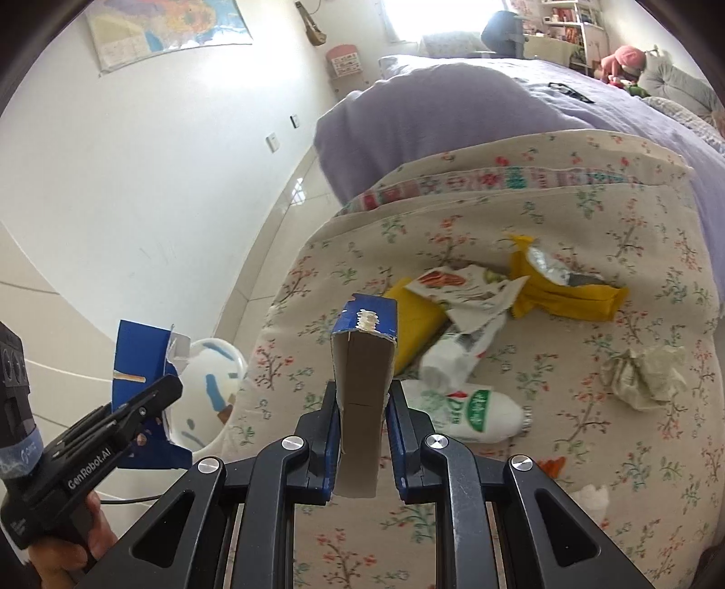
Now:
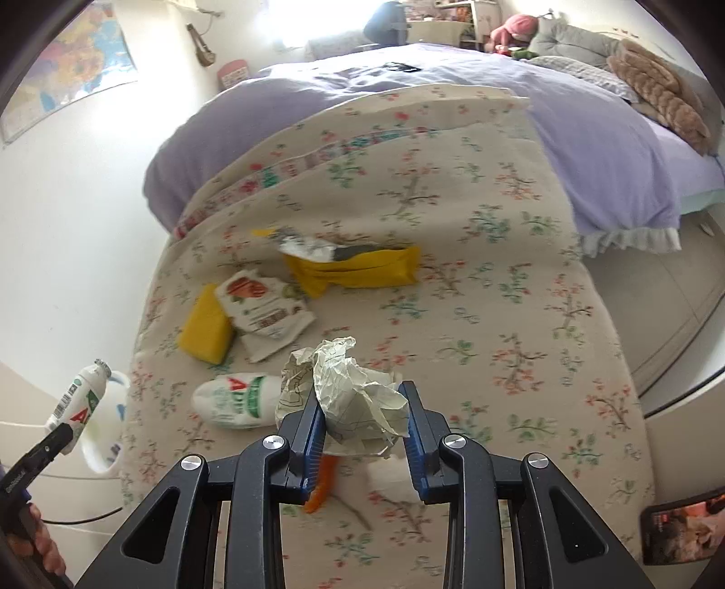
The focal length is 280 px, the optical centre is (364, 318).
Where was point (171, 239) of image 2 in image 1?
[350, 207]
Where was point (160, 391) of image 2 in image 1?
[305, 383]
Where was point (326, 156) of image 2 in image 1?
[574, 179]
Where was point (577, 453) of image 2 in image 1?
[688, 494]
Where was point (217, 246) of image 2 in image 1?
[429, 231]
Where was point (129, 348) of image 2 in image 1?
[217, 313]
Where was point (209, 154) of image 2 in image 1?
[437, 125]
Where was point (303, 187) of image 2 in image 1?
[552, 203]
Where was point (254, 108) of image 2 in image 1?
[496, 96]
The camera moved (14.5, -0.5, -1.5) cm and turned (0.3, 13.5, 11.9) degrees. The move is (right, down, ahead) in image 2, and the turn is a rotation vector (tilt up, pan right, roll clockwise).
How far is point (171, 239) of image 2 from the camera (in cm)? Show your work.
Match in image 1: (350, 207)
Lens distortion: too large to triangulate
Estimated depth ≈ 29.1 cm
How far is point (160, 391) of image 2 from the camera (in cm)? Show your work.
Match in image 1: (305, 383)
Lens distortion: too large to triangulate
Estimated depth ≈ 26.9 cm
